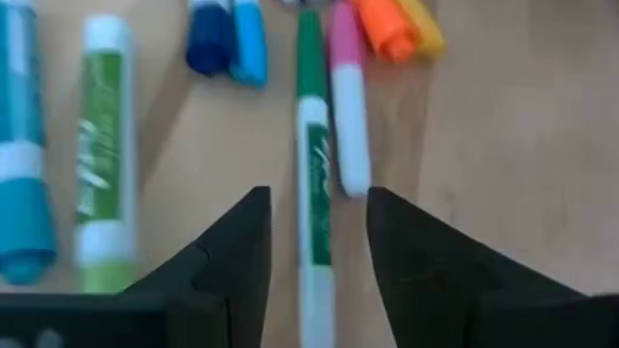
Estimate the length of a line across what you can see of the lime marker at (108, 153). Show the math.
Physical span ≈ 1.7 cm
Endpoints: (76, 153), (135, 153)
Span in pixels = 135 − 76 = 59 px
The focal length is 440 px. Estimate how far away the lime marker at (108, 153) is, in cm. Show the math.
Distance = focal length × physical span ÷ span in pixels = 440 × 1.7 ÷ 59 = 12.7 cm
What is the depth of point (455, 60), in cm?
18.7
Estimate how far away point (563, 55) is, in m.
0.194
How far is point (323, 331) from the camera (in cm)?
11.9
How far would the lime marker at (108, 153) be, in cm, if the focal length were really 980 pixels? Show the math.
Distance = focal length × physical span ÷ span in pixels = 980 × 1.7 ÷ 59 = 28.2 cm
